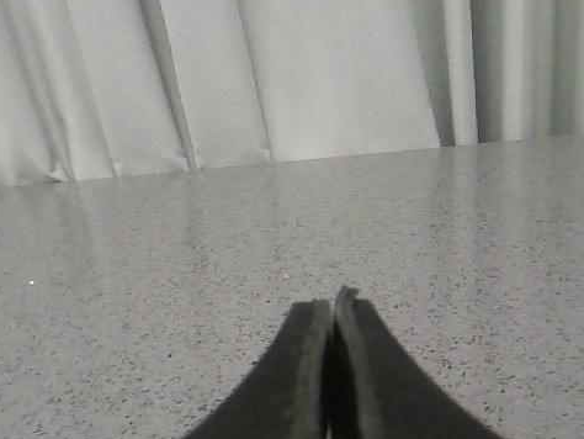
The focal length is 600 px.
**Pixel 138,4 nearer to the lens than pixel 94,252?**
No

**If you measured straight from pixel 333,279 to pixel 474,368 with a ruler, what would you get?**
~0.127m

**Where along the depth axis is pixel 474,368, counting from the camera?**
~0.283m

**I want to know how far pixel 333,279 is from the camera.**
~0.391m

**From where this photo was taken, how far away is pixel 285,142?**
~0.699m

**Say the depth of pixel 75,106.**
~0.690m

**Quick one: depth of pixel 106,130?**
~0.693m

